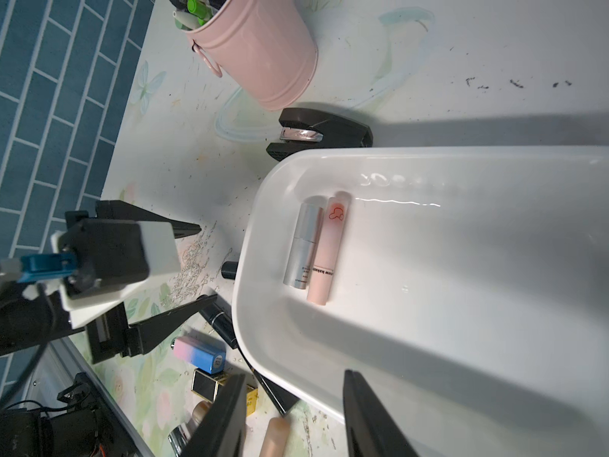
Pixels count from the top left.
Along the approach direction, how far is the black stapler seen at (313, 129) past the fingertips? The black stapler seen at (313, 129): 20.7 centimeters.
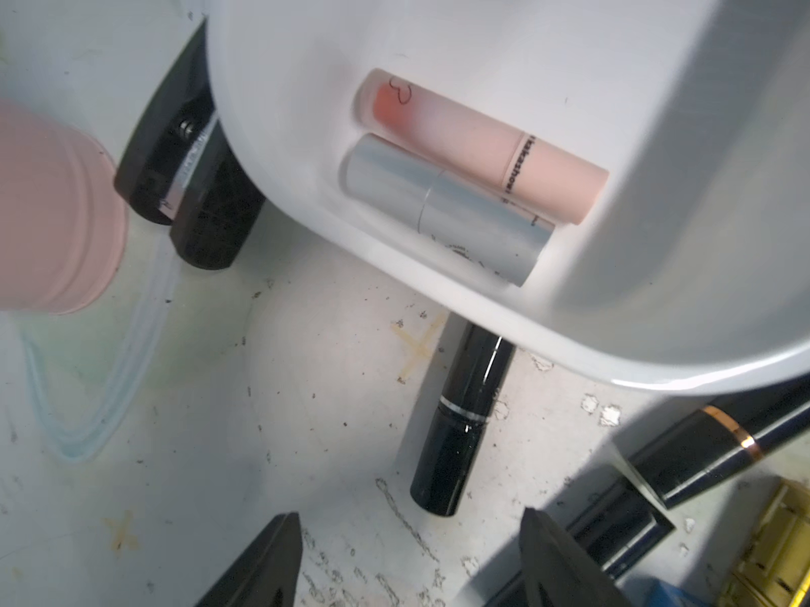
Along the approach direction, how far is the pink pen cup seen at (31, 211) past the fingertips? The pink pen cup seen at (31, 211): 7.5 centimeters.
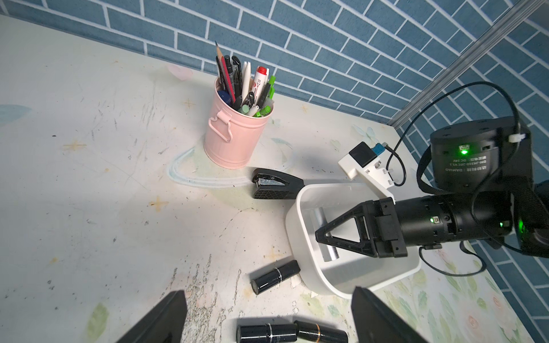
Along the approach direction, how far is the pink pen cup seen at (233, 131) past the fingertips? The pink pen cup seen at (233, 131): 22.7 centimeters.
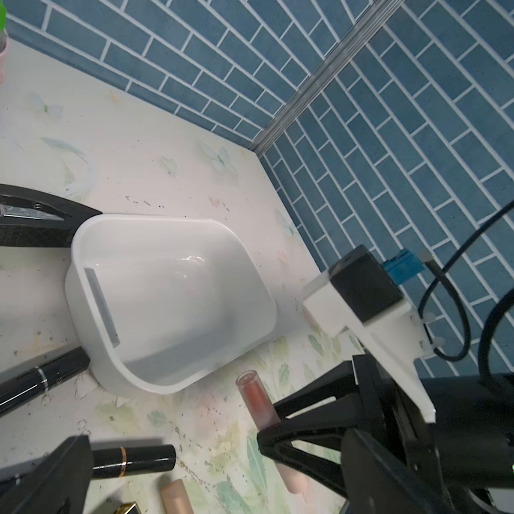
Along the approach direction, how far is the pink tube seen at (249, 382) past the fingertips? The pink tube seen at (249, 382): 9.1 centimeters.
